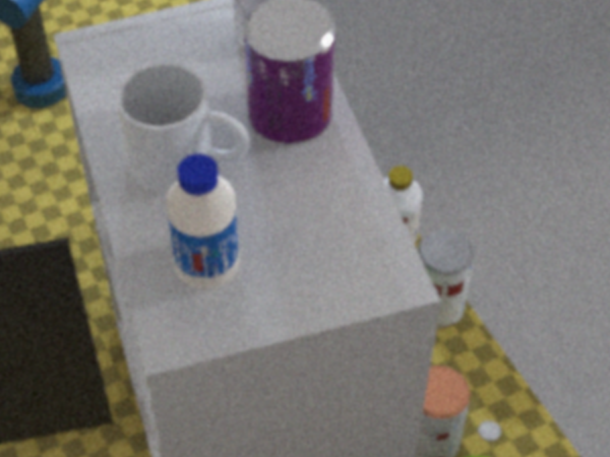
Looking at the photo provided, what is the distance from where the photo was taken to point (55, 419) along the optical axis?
1.330 metres

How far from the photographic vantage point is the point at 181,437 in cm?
100.9

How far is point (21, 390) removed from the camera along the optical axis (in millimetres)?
1269

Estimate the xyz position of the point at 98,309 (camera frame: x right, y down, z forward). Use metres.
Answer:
(-0.265, 0.105, 1.549)

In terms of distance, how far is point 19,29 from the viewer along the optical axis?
165.5 centimetres

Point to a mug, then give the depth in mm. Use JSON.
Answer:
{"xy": [165, 104], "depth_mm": 1046}

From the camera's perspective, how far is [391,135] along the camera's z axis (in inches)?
114.79

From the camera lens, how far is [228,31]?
3.764ft

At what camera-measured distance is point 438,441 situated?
1.369 meters

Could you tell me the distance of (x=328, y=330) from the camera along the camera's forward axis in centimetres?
94.6

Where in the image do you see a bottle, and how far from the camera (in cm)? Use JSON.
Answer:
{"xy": [202, 224], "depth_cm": 90.3}

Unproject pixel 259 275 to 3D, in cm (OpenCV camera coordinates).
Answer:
(-3.7, 3.7, 97.7)
